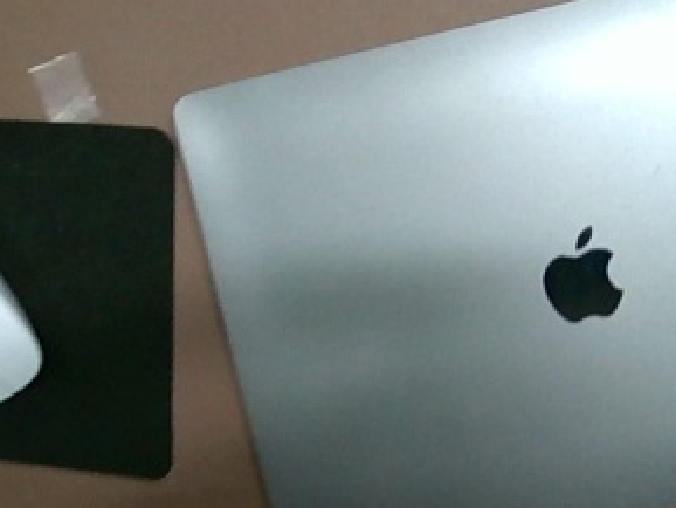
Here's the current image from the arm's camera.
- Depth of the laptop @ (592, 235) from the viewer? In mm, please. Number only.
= 365
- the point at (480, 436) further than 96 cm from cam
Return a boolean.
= false
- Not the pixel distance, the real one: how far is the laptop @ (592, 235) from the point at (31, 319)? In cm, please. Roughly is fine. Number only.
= 25
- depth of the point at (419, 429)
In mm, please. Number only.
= 387
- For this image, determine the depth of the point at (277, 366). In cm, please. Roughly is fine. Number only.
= 40
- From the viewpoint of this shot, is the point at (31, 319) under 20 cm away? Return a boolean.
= false
